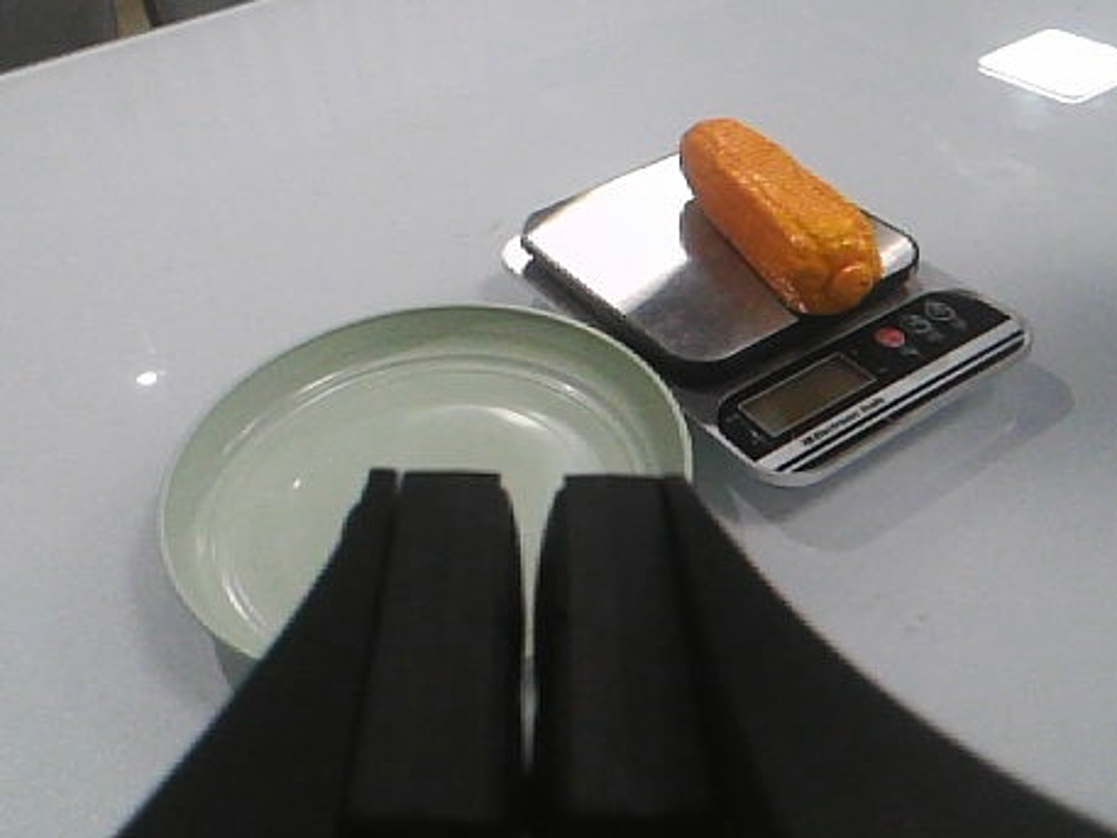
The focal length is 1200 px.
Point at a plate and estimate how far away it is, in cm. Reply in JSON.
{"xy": [524, 394], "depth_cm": 50.7}
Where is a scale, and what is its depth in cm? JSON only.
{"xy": [802, 394], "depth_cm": 47.1}
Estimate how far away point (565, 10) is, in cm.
86.3
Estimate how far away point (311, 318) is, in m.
0.580
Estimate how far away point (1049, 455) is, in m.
0.470
